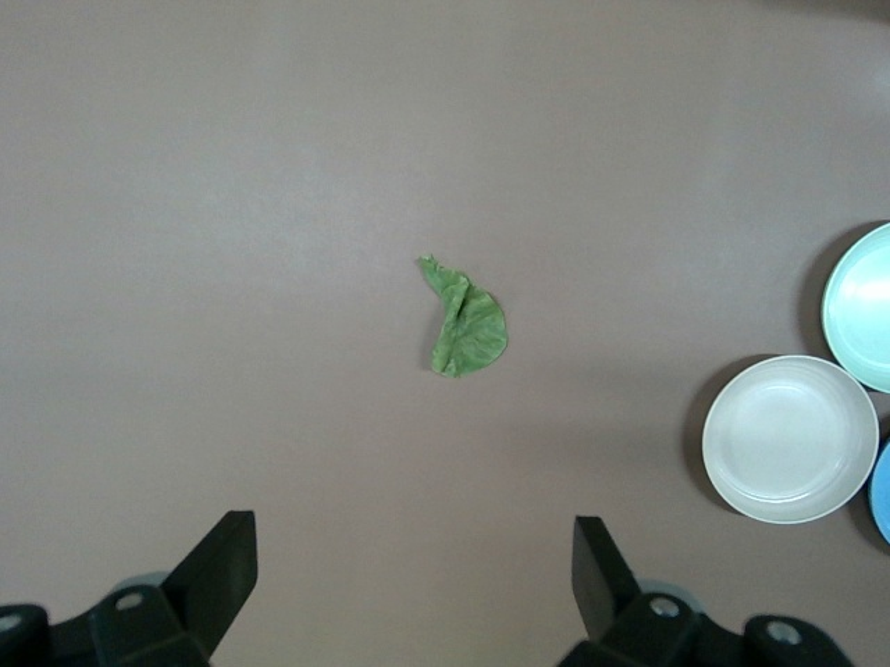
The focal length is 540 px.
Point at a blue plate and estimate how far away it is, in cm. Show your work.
Pixel: (857, 291)
Edge pixels: (855, 243), (855, 377)
Apparent size = 377 − 243 = 134 px
Real size ≈ 15.0 cm
Distance = focal length × real size ÷ apparent size = 540 × 15.0 ÷ 134 = 60.4 cm
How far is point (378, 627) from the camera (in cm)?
67.9
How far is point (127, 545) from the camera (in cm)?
67.9
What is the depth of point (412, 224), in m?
0.626
